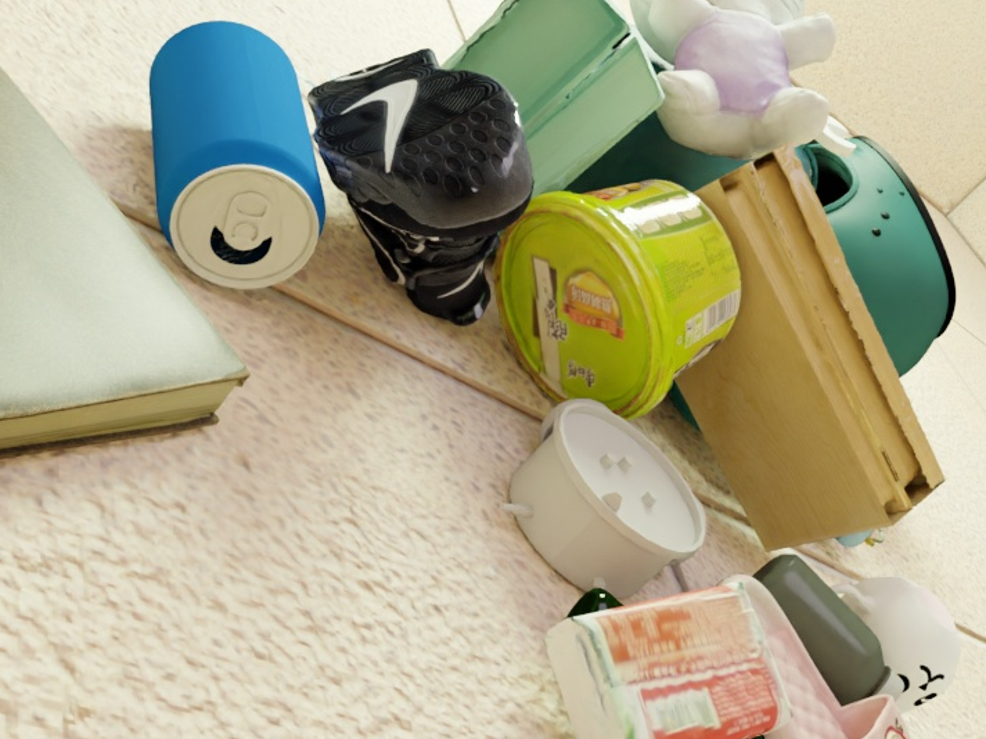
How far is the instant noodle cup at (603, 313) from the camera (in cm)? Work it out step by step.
Edge pixels: (495, 295), (742, 295)
True size ≈ 15.4 cm
Size in the image = 742 - 495 = 247 px
Focal length ≈ 1270 px
Distance = focal length * true size / size in the image = 1270 * 15.4 / 247 = 79.2 cm
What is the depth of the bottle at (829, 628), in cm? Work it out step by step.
Edge pixels: (780, 554), (874, 694)
True size ≈ 10.4 cm
Size in the image = sqrt((874 - 780)^2 + (694 - 554)^2) = 169 px
Distance = focal length * true size / size in the image = 1270 * 10.4 / 169 = 78.2 cm
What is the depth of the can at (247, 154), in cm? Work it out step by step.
Edge pixels: (229, 22), (246, 289)
True size ≈ 13.7 cm
Size in the image = sqrt((246 - 229)^2 + (289 - 22)^2) = 268 px
Distance = focal length * true size / size in the image = 1270 * 13.7 / 268 = 64.9 cm
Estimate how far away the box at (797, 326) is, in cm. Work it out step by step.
Edge pixels: (709, 186), (861, 536)
True size ≈ 25.7 cm
Size in the image = sqrt((861 - 709)^2 + (536 - 186)^2) = 382 px
Distance = focal length * true size / size in the image = 1270 * 25.7 / 382 = 85.4 cm
